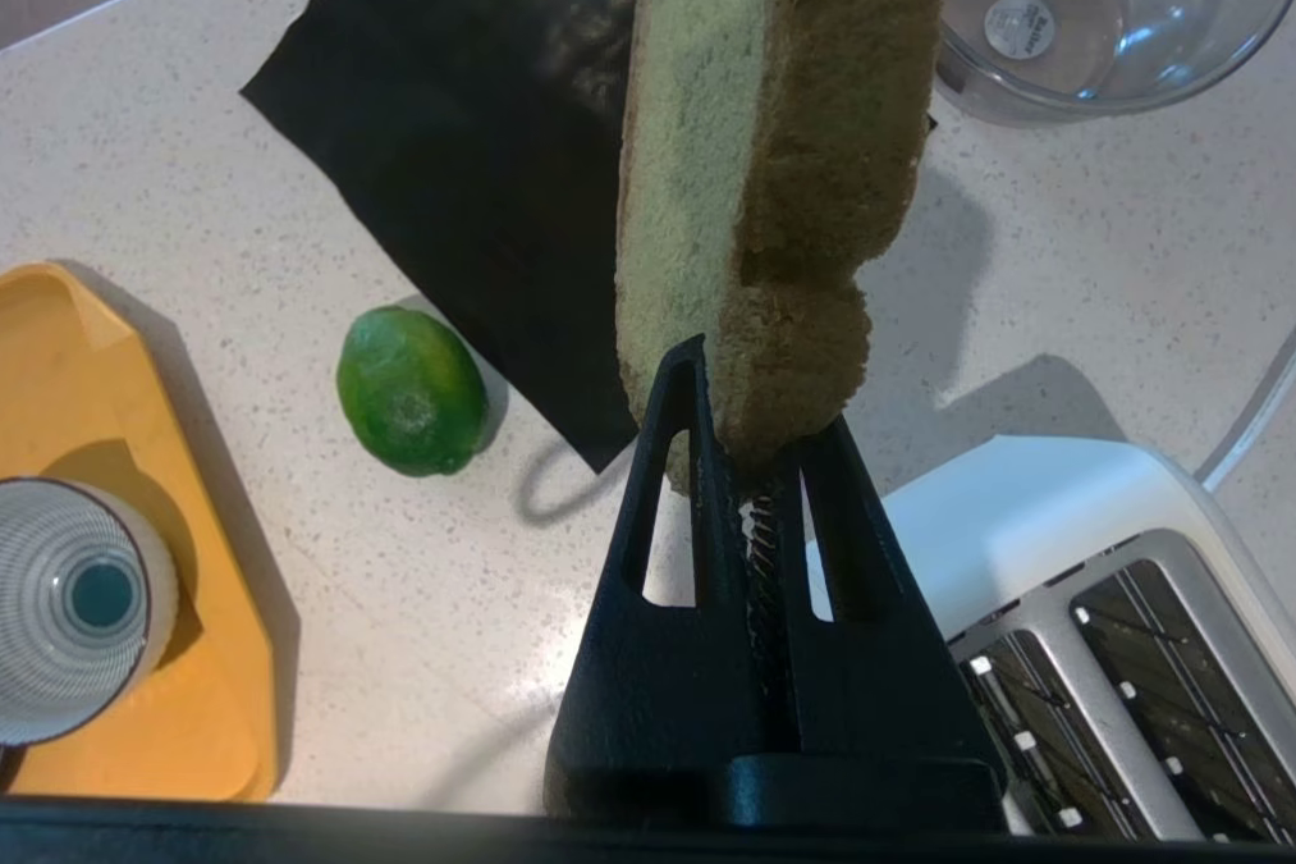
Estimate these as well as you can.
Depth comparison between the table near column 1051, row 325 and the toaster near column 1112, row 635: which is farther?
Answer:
table
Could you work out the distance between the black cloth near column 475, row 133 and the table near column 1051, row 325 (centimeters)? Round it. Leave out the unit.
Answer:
30
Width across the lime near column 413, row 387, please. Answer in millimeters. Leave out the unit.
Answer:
80
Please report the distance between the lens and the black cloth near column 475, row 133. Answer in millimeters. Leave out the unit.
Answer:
405
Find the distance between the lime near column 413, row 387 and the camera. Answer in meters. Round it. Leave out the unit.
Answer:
0.36
